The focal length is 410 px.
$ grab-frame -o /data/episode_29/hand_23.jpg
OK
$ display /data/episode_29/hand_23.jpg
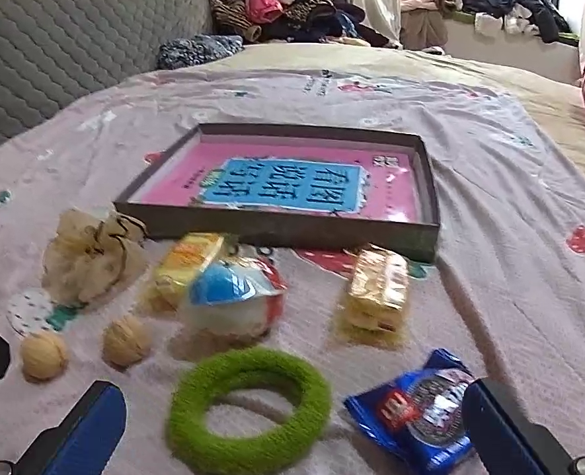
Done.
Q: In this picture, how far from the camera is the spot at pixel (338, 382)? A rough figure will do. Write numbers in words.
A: twenty-two centimetres
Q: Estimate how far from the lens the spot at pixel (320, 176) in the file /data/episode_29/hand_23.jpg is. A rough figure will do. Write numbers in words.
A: forty-six centimetres
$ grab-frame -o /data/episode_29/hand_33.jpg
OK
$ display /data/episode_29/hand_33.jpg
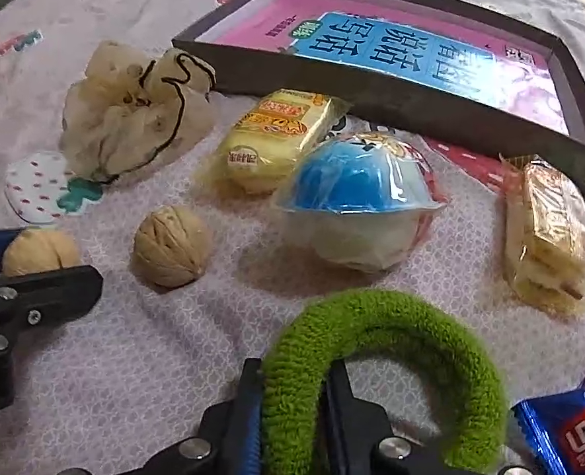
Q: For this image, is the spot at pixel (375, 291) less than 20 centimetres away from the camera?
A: yes
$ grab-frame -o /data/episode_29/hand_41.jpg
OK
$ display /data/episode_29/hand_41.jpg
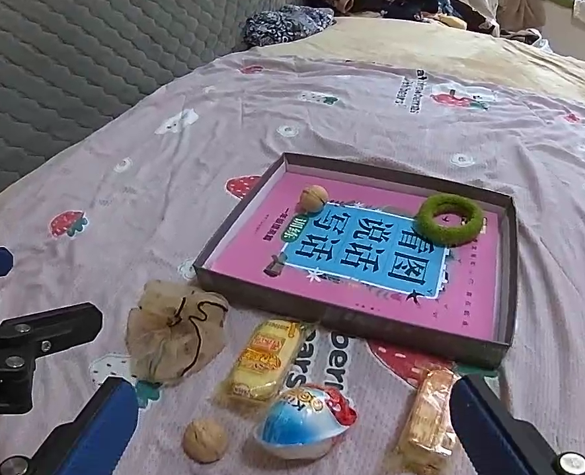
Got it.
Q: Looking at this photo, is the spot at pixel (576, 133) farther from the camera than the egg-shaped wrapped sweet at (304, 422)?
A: yes
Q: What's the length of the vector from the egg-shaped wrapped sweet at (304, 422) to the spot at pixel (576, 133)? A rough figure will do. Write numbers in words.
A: seventy-four centimetres
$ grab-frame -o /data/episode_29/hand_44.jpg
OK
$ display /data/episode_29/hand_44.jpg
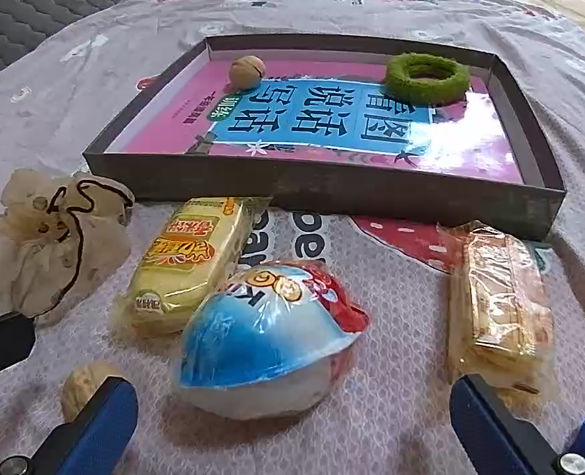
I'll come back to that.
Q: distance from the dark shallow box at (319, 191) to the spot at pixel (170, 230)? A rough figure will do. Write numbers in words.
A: eight centimetres
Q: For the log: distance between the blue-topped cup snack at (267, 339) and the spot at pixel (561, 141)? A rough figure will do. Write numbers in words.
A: thirty centimetres
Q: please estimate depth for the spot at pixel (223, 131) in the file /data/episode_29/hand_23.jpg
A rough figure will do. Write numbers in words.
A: fifty-five centimetres
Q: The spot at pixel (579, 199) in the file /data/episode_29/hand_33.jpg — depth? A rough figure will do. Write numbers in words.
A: seventeen centimetres
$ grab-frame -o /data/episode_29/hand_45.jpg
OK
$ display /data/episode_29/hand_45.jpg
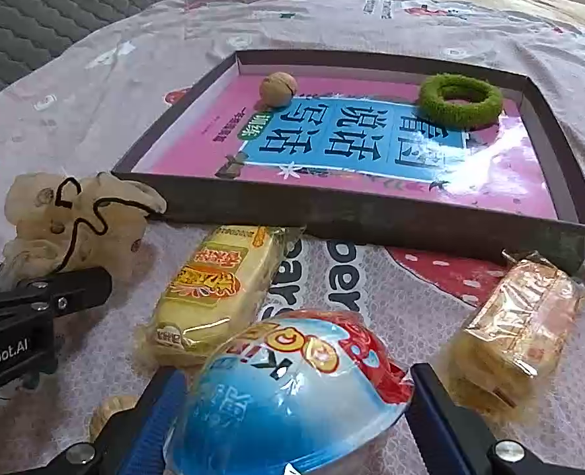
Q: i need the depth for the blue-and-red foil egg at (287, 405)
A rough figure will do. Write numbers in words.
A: eight centimetres
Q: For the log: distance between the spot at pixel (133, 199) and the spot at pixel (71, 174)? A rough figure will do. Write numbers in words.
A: seventeen centimetres
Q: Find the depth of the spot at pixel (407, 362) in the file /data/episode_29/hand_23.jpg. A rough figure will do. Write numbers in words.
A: twenty-three centimetres
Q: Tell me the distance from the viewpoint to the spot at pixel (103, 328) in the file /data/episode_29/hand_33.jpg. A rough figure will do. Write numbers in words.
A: fourteen centimetres
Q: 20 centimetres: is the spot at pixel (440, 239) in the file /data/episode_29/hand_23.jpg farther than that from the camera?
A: yes
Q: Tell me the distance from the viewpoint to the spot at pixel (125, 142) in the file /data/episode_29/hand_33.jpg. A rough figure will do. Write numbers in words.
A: nineteen centimetres
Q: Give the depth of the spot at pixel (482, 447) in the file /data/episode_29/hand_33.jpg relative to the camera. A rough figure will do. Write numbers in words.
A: nine centimetres
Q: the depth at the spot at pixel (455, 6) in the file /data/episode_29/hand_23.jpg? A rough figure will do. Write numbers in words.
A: two hundred thirty-two centimetres
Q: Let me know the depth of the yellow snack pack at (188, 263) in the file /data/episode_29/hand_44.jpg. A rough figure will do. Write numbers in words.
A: seventeen centimetres
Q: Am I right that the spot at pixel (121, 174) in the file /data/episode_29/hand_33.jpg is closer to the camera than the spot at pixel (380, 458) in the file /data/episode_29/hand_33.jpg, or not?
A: no
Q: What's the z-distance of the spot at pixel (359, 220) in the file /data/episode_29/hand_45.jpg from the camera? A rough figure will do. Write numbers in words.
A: twenty-two centimetres
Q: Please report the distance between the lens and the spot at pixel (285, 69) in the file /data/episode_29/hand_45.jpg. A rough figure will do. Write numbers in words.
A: forty centimetres
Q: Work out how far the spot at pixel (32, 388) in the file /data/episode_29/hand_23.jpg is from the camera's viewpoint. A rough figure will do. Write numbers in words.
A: twenty-one centimetres
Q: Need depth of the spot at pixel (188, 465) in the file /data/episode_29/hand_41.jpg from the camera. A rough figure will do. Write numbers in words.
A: twenty-six centimetres
